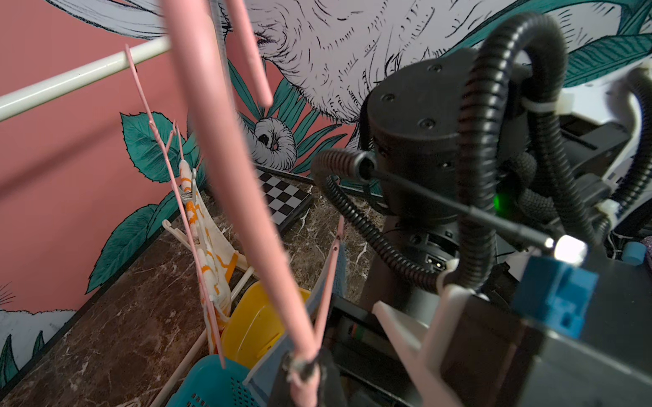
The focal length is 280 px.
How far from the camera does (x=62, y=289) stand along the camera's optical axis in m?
0.52

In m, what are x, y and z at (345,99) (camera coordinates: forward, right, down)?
(0.723, 0.046, -0.247)

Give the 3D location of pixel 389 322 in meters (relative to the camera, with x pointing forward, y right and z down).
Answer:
(0.121, 0.026, 0.047)

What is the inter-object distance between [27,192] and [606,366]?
0.68m

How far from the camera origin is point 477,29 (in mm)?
549

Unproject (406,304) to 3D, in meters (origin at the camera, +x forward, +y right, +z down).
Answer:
(0.151, 0.041, 0.049)

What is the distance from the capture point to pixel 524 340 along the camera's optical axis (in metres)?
0.06

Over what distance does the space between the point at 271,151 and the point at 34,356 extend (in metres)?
0.72

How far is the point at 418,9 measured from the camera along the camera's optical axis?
1.841ft

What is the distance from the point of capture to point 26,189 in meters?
0.43

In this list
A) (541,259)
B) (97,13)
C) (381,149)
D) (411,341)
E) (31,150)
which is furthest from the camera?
(97,13)

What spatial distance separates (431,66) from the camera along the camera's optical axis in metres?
0.15

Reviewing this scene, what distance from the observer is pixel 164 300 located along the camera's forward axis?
55.7 centimetres

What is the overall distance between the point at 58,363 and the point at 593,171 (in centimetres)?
76.0

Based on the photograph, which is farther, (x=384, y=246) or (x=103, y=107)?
(x=103, y=107)

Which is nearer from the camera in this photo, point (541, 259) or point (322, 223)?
point (541, 259)

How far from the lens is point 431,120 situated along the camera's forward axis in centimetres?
12.6

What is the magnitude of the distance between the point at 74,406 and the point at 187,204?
375mm

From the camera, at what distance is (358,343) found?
0.437ft

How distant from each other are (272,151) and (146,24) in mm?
448

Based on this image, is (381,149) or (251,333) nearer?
(381,149)

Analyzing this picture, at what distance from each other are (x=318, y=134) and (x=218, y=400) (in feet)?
2.07

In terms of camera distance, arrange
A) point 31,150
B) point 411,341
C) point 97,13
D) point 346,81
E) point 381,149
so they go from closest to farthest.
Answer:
1. point 411,341
2. point 381,149
3. point 31,150
4. point 97,13
5. point 346,81
